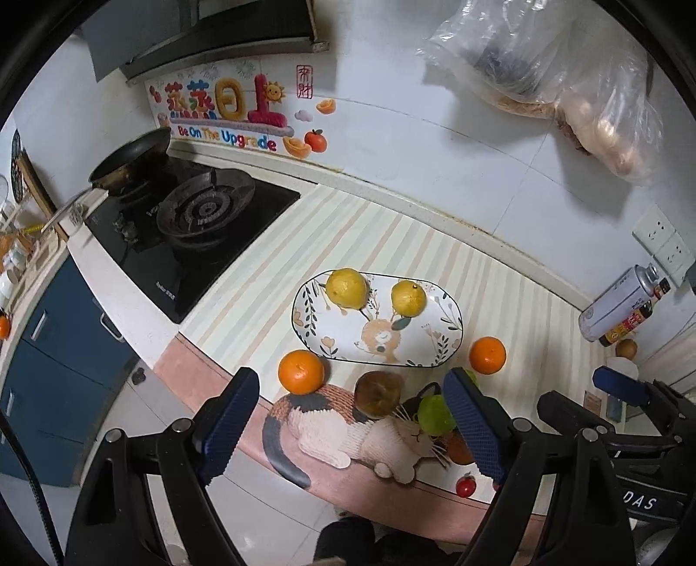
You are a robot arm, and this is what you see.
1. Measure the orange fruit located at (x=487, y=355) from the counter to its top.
0.048 metres
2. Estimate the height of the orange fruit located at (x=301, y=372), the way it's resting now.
0.047 metres
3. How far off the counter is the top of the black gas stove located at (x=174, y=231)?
0.058 metres
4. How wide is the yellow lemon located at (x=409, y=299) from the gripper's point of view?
0.055 metres
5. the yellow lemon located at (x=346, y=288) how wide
0.066 metres
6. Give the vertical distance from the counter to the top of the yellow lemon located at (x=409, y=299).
0.063 metres
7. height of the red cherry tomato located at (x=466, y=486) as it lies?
0.024 metres
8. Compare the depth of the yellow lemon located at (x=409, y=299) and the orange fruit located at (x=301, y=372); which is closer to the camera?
the orange fruit
